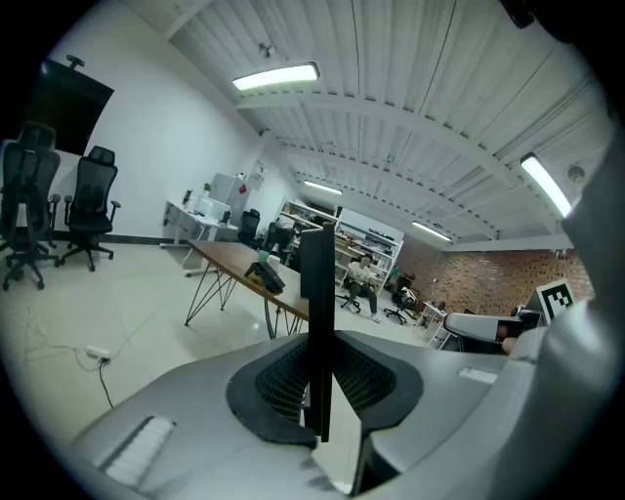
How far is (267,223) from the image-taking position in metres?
3.836

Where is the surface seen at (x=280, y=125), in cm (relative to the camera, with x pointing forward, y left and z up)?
(221.2, 61.4, 233.9)

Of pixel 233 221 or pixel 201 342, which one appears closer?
pixel 201 342

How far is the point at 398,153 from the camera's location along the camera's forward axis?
1.771 m

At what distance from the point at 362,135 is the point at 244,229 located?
2.685 m

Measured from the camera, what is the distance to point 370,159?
2.237 metres

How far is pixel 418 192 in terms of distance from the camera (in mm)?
2210

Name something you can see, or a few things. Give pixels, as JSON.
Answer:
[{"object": "narrow black bar", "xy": [315, 313]}]

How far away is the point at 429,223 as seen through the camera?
10.649 ft

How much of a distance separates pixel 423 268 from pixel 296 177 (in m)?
5.006

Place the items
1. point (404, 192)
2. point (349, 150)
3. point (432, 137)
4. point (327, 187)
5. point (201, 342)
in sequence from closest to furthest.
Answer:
1. point (201, 342)
2. point (432, 137)
3. point (349, 150)
4. point (404, 192)
5. point (327, 187)

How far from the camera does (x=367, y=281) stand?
101.03 inches

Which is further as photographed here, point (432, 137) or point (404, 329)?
point (404, 329)

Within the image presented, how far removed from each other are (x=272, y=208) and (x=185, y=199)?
2273mm

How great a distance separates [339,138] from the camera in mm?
2051

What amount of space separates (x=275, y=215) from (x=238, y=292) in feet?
9.408

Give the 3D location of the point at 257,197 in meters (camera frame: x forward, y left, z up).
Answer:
(3.056, 1.257, 1.195)

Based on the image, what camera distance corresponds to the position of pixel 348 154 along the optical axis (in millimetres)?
2401
